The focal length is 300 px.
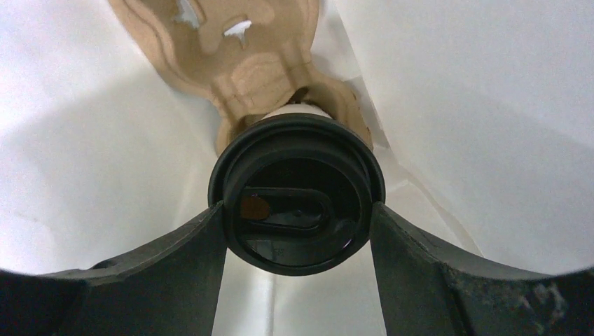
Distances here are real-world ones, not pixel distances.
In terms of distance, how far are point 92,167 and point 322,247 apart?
0.509 feet

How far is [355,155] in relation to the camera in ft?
0.473

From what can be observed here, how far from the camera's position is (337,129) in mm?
141

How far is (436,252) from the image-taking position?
0.084 meters

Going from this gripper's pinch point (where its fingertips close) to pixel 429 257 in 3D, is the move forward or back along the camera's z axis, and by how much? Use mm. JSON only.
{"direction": "back", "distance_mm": 69}

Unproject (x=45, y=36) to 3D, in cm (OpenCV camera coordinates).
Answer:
(-14.4, -7.7, 17.0)

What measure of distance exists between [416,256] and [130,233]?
0.651 ft

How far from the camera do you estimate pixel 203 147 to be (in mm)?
231

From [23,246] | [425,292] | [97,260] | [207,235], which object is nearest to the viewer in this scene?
[425,292]

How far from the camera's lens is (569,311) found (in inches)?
1.61

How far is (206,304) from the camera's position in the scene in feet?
0.363

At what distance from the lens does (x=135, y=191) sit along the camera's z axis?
0.684 ft

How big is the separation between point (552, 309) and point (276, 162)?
107 millimetres

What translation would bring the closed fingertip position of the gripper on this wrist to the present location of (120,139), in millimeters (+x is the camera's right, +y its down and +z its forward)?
(-116, -39, 47)

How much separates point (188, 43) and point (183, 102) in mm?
40

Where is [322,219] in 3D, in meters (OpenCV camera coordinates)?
(0.011, 0.022, 0.142)

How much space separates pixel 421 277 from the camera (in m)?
0.082

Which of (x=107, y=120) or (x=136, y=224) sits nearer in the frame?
(x=107, y=120)

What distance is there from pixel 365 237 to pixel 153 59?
0.174 meters

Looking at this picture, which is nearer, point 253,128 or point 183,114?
point 253,128

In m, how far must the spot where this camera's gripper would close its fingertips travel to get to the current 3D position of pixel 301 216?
0.008

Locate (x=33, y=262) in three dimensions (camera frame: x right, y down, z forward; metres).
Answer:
(-0.161, 0.055, 0.181)

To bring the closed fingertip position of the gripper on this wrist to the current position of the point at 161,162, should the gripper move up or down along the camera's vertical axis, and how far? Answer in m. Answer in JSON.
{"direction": "up", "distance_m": 0.025}

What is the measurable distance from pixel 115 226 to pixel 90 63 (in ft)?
0.347

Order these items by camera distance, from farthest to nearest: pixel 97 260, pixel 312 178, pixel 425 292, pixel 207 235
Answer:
pixel 97 260
pixel 312 178
pixel 207 235
pixel 425 292

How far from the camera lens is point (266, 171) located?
5.38 inches
